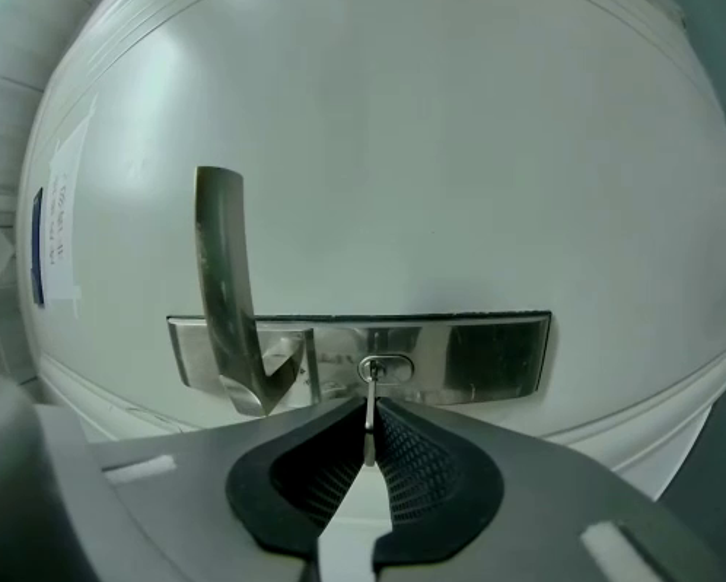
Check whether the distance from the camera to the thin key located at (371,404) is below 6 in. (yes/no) Yes.
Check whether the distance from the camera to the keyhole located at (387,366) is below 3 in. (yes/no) No.
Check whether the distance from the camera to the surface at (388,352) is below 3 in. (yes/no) No.
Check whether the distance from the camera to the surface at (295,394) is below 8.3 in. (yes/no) Yes.
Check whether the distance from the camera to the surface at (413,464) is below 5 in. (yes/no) Yes.
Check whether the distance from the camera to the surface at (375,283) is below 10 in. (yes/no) Yes.
